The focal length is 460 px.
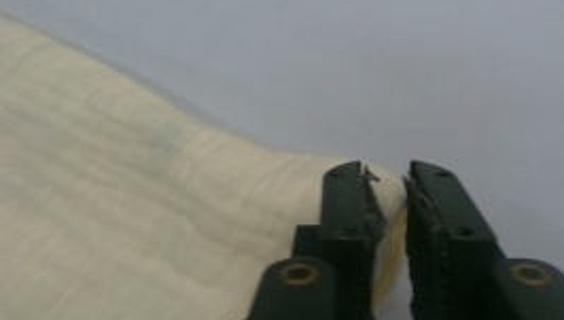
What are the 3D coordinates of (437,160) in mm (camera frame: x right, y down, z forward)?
(52, 0, 148)

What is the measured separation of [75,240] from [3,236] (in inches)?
0.85

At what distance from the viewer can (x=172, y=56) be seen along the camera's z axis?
0.190 metres

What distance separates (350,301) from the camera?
0.252 ft

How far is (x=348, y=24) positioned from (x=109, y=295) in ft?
0.431

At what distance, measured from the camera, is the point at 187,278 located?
12.0 cm

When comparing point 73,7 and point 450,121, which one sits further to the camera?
point 73,7

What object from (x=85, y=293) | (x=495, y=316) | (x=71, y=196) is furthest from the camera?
(x=71, y=196)

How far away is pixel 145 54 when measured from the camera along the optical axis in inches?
7.60

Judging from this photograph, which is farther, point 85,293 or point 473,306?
point 85,293

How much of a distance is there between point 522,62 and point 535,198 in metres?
0.057

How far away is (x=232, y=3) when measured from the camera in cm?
20.2

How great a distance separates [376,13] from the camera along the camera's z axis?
18.7 cm

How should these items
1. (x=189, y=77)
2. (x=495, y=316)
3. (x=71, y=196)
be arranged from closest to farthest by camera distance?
1. (x=495, y=316)
2. (x=71, y=196)
3. (x=189, y=77)

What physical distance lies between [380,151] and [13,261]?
111mm

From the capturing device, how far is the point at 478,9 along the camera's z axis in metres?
0.180

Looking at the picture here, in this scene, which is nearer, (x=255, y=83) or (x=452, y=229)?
(x=452, y=229)

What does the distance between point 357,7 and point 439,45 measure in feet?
0.128

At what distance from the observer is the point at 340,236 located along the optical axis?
78 millimetres

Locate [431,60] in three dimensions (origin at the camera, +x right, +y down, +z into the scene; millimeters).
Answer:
(57, -38, 170)

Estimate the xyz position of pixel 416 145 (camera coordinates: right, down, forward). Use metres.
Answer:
(0.046, -0.005, 0.152)

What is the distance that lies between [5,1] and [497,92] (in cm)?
21.4

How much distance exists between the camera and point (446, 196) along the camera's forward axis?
8.7 centimetres
